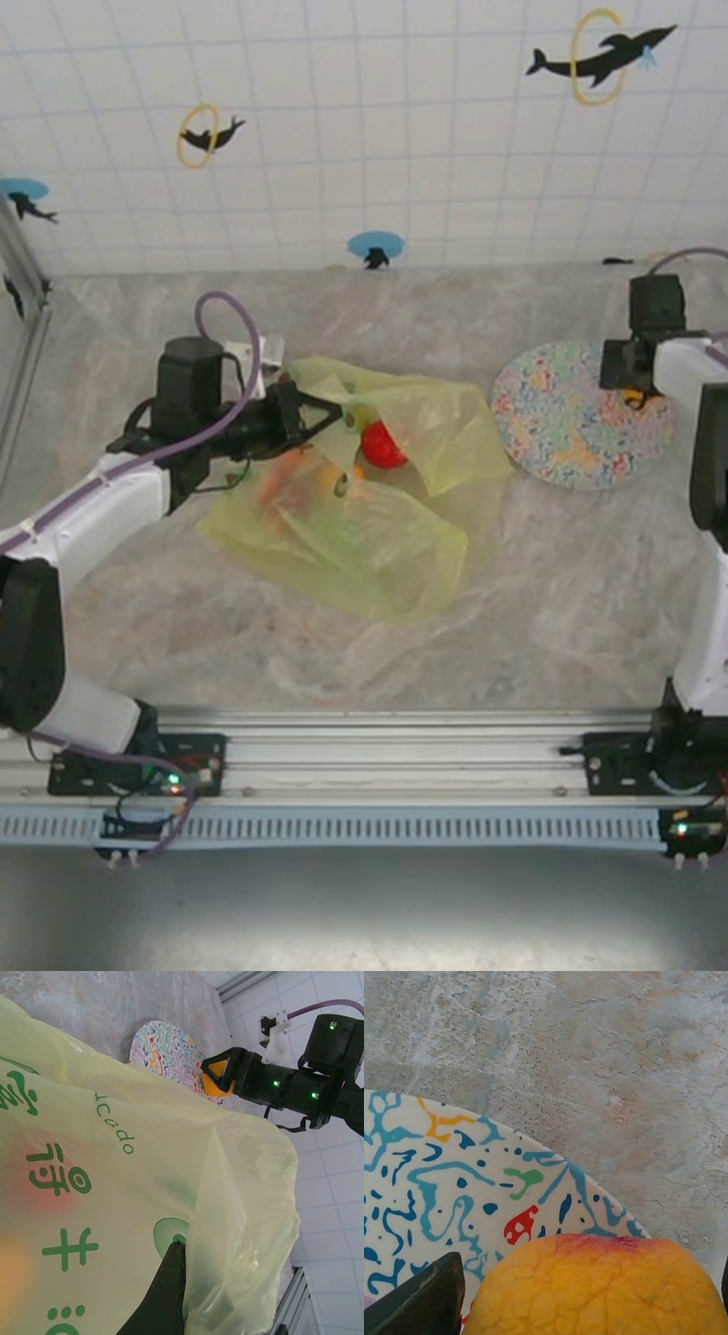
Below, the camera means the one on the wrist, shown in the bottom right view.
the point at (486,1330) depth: 7.3 cm
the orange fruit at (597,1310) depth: 6.7 cm
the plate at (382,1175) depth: 12.0 cm
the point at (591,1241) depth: 8.1 cm
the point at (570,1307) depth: 6.9 cm
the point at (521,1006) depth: 13.6 cm
